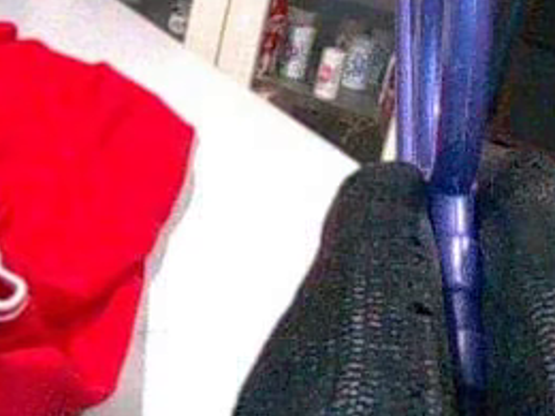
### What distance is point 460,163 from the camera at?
8.9 centimetres.

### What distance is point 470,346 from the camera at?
7.7 centimetres.

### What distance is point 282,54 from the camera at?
131.8 centimetres.

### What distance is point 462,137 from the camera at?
8.9 centimetres.

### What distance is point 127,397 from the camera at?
35.2 centimetres.

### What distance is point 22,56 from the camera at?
64.9 centimetres.

